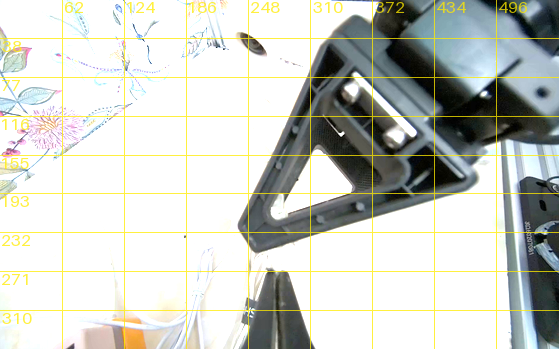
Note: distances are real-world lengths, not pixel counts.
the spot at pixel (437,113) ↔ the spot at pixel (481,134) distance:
0.6 inches
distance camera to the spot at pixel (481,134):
2.5 inches
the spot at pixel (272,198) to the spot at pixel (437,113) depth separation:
1.1 inches
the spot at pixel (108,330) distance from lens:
7.5 inches
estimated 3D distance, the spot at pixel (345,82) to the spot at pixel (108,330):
11.0 inches
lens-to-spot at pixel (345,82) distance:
2.7 inches
